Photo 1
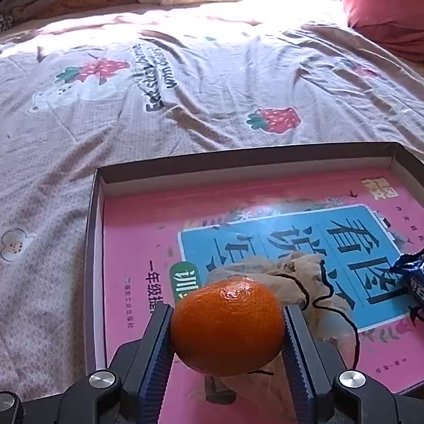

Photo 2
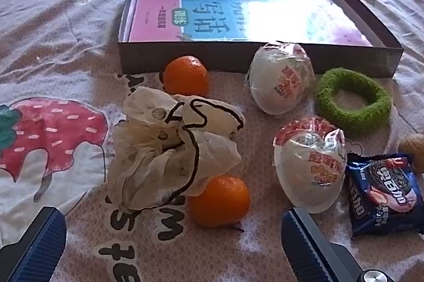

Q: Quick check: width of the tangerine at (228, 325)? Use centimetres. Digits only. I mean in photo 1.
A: 3.7
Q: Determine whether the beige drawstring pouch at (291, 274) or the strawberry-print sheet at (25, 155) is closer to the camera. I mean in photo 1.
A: beige drawstring pouch
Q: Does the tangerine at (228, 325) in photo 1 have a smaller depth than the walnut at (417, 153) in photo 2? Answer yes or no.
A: yes
